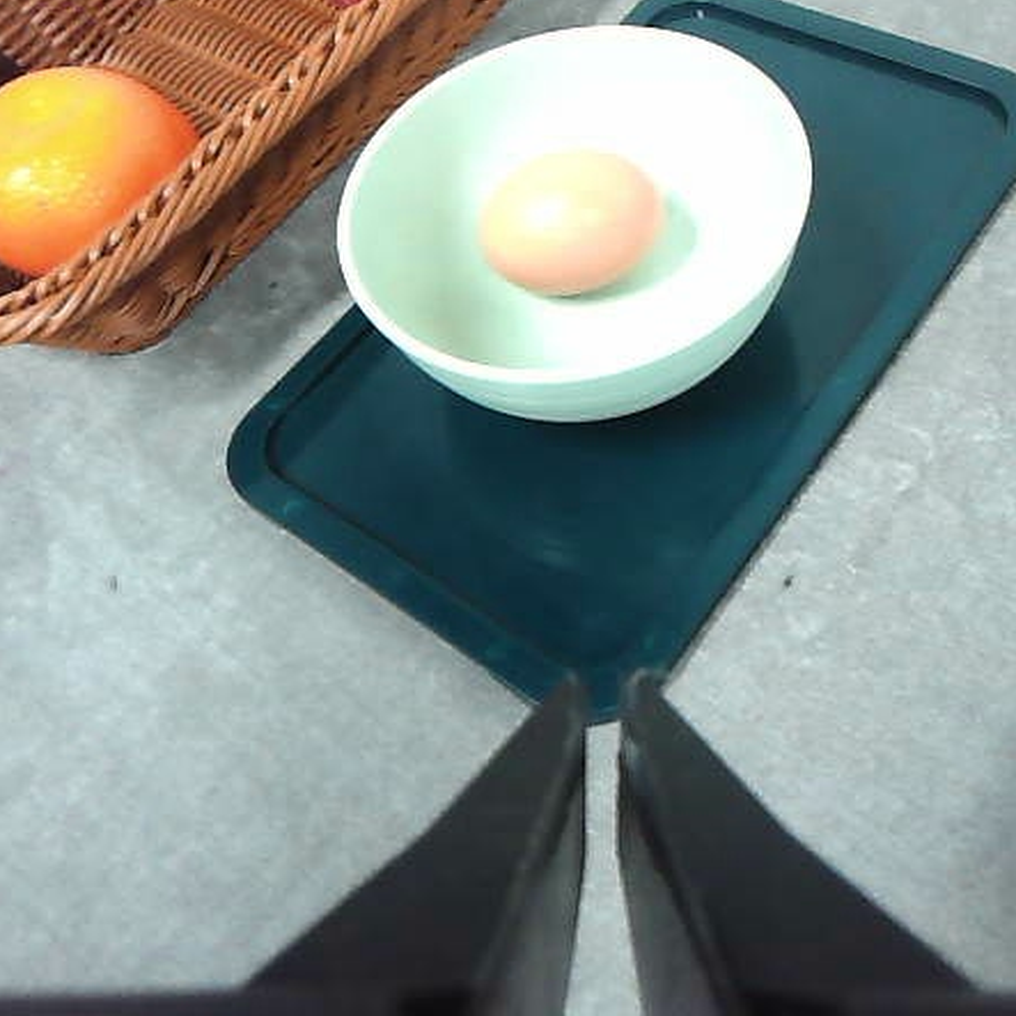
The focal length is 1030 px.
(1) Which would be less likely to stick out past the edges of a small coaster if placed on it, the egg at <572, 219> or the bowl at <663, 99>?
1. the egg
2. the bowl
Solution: 1
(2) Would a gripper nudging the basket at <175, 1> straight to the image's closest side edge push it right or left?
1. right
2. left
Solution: 2
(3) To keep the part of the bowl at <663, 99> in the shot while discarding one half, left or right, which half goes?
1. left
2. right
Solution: 1
